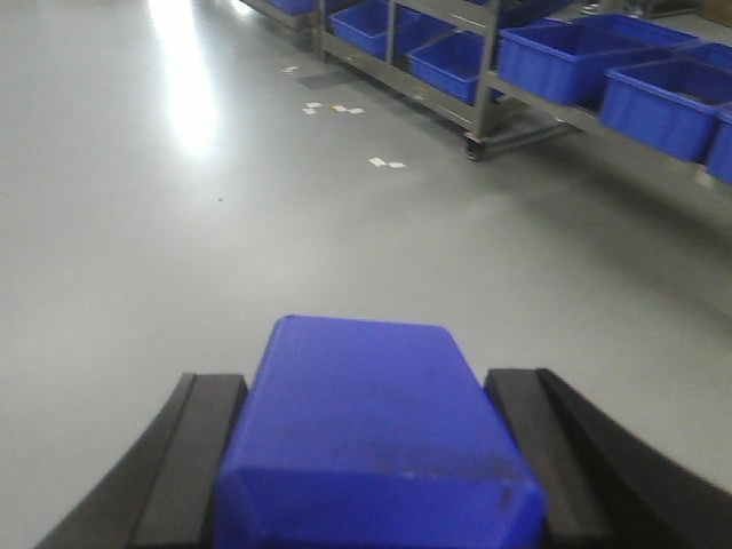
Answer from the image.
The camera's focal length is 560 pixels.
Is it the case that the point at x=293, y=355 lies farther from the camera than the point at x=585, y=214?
No.
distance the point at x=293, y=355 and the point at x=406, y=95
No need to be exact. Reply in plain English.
In the real scene, the point at x=293, y=355 and the point at x=406, y=95 are separated by 10 ft, point to point.
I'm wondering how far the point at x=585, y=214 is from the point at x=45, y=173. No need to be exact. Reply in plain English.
Measured in 3D, the distance from the point at x=45, y=173 to the point at x=585, y=214 is 7 ft.
